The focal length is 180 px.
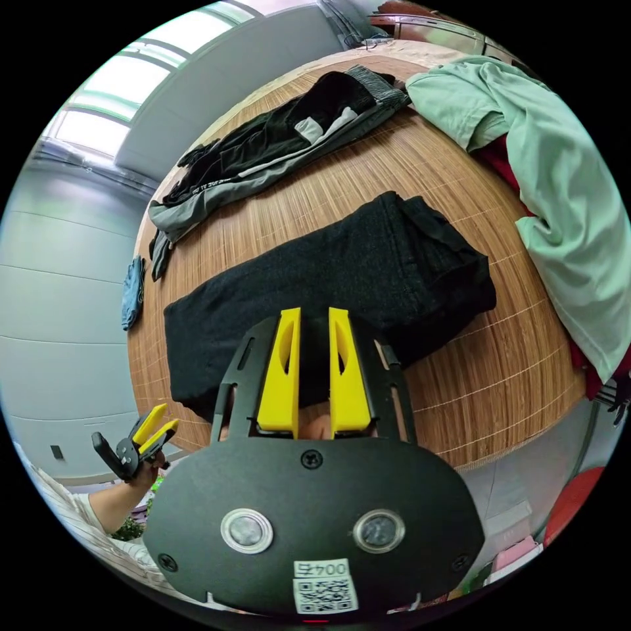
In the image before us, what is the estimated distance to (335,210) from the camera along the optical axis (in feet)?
0.909

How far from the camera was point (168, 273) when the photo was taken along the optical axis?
0.530 meters

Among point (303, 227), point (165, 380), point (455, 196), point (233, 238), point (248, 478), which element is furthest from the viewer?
point (165, 380)

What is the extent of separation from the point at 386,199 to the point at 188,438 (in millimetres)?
755

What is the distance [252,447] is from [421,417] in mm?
235

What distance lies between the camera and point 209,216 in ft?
1.441

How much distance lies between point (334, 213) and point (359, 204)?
45 mm

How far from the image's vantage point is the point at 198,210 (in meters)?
0.403

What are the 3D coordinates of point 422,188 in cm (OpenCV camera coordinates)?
(16.7, -20.8, 21.6)

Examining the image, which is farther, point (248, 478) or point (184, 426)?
point (184, 426)

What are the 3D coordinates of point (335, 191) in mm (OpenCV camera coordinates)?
(33, -230, 280)

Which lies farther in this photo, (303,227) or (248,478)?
(303,227)

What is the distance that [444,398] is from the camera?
0.190 m

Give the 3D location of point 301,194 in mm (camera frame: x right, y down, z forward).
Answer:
(-31, -246, 310)

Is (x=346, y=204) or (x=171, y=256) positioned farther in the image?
(x=171, y=256)

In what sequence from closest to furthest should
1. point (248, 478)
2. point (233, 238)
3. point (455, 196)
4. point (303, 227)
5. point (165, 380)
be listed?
point (248, 478), point (455, 196), point (303, 227), point (233, 238), point (165, 380)

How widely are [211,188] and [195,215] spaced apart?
95 mm

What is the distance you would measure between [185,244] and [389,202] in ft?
2.062

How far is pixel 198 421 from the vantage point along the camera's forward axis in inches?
15.57

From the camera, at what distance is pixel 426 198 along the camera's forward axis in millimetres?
214

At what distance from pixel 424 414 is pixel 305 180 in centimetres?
45.3

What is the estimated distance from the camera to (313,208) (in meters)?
0.296

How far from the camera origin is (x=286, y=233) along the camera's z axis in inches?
12.45
